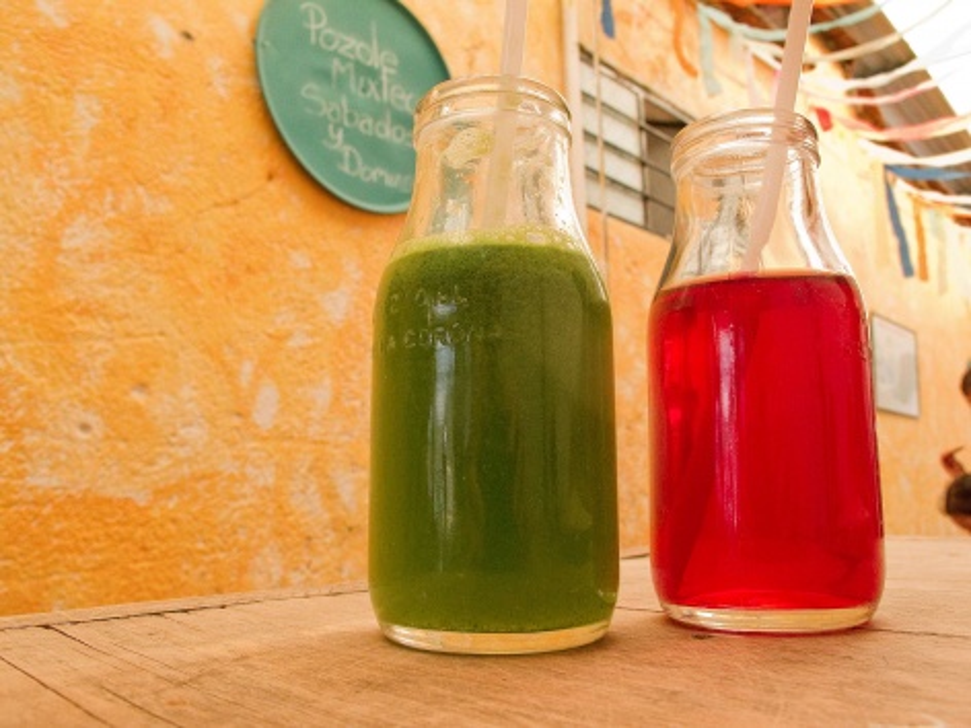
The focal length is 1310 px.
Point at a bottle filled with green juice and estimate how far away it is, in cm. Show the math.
Pixel: (492, 389)
Edge pixels: (492, 77), (492, 652)
Size in pixels = 652 - 77 = 575 px
True size ~ 14.5 cm
Depth = focal length * true size / size in pixels = 1310 * 14.5 / 575 = 33.0 cm
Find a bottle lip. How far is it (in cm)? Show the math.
Pixel: (490, 99)
Edge pixels: (418, 101), (564, 99)
Size in pixels = sqrt((564 - 418)**2 + (101 - 99)**2) = 146 px
True size ~ 3.9 cm
Depth = focal length * true size / size in pixels = 1310 * 3.9 / 146 = 35.0 cm
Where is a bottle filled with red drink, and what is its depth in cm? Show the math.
Pixel: (760, 393)
Edge pixels: (743, 114), (776, 632)
Size in pixels = sqrt((776 - 743)**2 + (632 - 114)**2) = 519 px
True size ~ 13.8 cm
Depth = focal length * true size / size in pixels = 1310 * 13.8 / 519 = 34.8 cm
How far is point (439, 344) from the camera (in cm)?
33.0
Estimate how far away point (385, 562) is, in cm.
33.5
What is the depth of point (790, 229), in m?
0.369
